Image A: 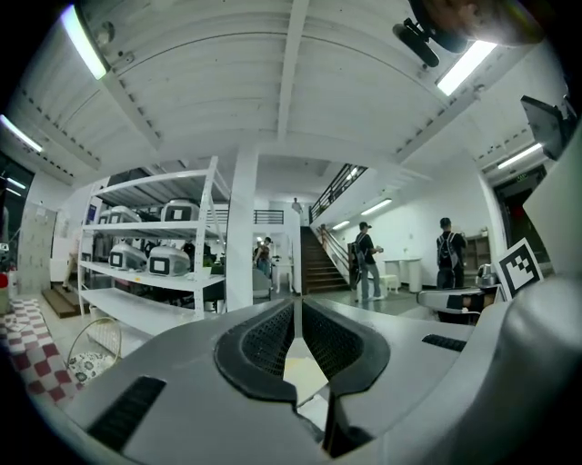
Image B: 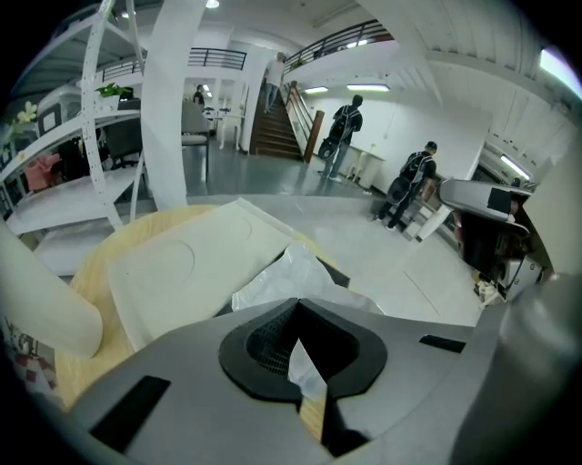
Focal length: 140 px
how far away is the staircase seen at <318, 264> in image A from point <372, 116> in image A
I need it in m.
~3.91 m
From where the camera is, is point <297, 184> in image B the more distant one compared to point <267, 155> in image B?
No
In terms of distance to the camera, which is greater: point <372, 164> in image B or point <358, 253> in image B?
Point <372, 164> in image B
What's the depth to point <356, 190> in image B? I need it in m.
~2.40 m
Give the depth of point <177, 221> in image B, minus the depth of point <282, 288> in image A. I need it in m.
-3.41 m
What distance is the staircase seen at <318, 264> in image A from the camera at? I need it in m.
~4.28 m
